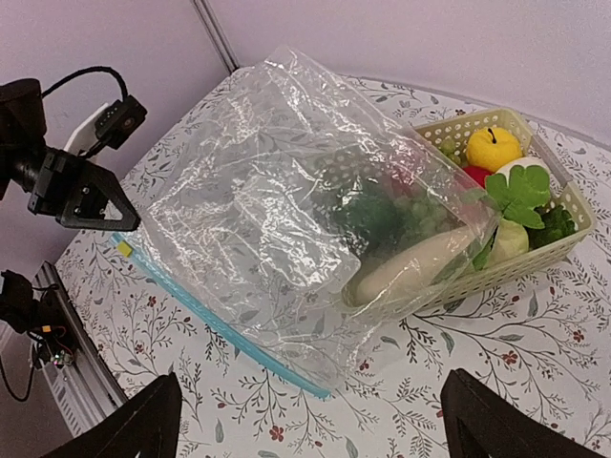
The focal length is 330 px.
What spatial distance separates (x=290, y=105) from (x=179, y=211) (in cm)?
13.8

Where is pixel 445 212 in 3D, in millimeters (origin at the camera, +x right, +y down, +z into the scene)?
(115, -13, 254)

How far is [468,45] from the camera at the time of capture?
439 millimetres

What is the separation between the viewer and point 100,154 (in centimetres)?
65.9

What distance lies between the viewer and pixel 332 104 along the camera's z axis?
10.36 inches

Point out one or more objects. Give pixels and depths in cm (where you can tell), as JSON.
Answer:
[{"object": "green leaf", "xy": [520, 196]}, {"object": "light-blue zipper", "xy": [211, 320]}, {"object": "pale green basket", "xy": [570, 232]}, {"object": "yellow apple", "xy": [494, 147], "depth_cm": 34.6}, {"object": "long white radish", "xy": [420, 266], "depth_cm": 26.0}]

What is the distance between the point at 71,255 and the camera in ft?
1.947

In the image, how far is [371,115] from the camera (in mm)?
258

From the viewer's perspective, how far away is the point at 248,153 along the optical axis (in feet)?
0.913

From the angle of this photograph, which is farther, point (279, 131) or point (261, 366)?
point (261, 366)

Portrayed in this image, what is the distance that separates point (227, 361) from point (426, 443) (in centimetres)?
24.9

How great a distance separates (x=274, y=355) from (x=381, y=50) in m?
0.563

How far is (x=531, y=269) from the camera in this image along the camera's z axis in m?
0.305

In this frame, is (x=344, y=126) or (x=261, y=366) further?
(x=261, y=366)

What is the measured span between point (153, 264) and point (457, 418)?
26.6 centimetres

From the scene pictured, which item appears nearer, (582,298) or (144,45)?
(582,298)

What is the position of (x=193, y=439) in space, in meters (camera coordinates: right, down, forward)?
(-0.139, 0.259, 0.323)

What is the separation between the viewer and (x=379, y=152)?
0.847ft
